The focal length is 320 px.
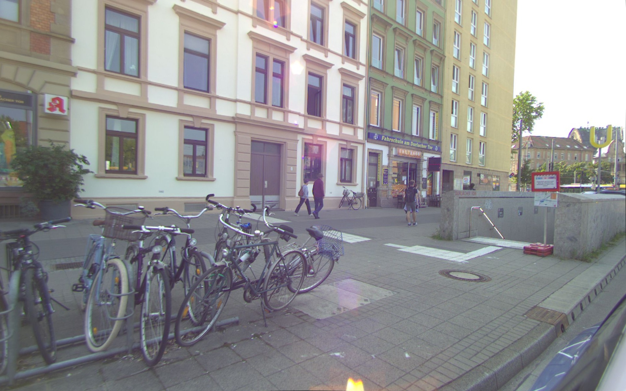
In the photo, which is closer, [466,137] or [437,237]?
[437,237]

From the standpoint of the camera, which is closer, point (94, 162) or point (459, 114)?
point (94, 162)

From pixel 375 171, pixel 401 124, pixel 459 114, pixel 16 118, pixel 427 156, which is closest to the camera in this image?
pixel 16 118

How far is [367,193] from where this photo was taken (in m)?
19.6

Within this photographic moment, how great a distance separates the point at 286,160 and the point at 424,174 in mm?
12859

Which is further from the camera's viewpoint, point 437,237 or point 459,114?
point 459,114

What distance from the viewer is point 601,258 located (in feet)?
22.2

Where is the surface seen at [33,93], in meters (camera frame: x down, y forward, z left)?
(-2.74, 9.37, 7.98)

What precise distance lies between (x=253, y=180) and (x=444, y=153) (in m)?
17.1

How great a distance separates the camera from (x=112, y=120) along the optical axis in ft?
37.7

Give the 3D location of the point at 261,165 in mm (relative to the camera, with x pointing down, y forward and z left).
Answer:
(-1155, 14818, 2182)

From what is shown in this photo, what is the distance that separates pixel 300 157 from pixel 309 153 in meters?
0.82

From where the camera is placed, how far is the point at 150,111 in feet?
38.0

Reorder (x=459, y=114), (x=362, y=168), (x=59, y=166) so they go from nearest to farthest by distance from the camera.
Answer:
(x=59, y=166) → (x=362, y=168) → (x=459, y=114)

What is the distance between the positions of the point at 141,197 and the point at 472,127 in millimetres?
27547

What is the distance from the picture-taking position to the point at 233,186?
45.4ft

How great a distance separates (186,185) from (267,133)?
4.29m

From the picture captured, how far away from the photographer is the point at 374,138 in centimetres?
1960

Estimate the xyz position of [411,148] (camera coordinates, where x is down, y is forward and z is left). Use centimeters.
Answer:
(-290, 2238, -709)

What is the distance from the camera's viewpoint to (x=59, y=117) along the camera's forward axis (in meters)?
9.79

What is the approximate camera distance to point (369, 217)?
46.7ft

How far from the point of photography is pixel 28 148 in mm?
8676

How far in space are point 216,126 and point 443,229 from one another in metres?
9.34
